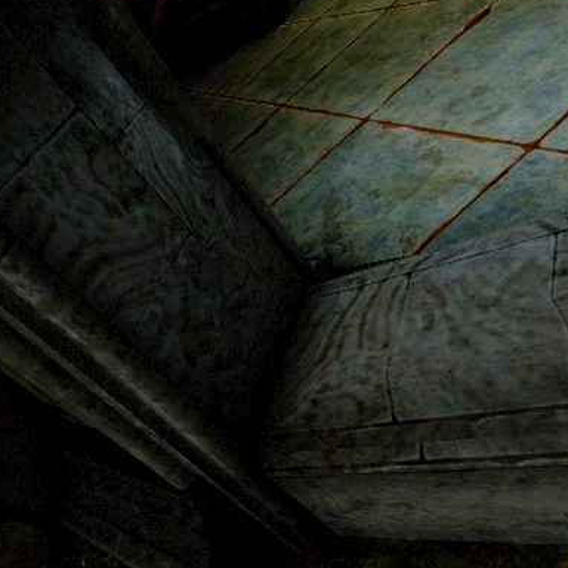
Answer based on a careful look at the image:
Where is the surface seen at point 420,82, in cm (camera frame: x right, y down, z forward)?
(75, -112, 279)

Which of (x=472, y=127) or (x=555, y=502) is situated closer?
(x=555, y=502)

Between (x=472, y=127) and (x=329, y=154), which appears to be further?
(x=329, y=154)

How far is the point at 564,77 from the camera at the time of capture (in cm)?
212

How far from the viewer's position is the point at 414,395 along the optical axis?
1.17 metres

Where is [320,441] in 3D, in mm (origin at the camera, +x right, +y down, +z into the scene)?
(90, 411, 1216)

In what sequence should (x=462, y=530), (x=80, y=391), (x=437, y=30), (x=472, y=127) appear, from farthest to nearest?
(x=437, y=30) → (x=472, y=127) → (x=462, y=530) → (x=80, y=391)

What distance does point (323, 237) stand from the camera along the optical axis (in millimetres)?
2295

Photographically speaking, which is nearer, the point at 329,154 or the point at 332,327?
the point at 332,327

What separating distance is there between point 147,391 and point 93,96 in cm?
66

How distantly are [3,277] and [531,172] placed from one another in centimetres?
180

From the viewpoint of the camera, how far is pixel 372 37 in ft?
12.0

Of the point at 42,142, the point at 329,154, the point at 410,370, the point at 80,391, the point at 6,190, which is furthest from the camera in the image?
the point at 329,154

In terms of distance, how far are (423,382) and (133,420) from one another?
724 millimetres

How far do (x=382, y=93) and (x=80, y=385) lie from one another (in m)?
2.56

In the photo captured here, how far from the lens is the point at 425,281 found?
1397 millimetres

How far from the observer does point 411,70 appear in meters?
2.95

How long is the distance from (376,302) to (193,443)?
0.67m

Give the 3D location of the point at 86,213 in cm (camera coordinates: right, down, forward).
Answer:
(-42, -15, 98)

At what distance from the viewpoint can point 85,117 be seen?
1.02 meters

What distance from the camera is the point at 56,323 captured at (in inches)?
35.3

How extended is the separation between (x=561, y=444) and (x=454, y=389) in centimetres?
23

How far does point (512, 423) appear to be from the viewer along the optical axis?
1.01 m
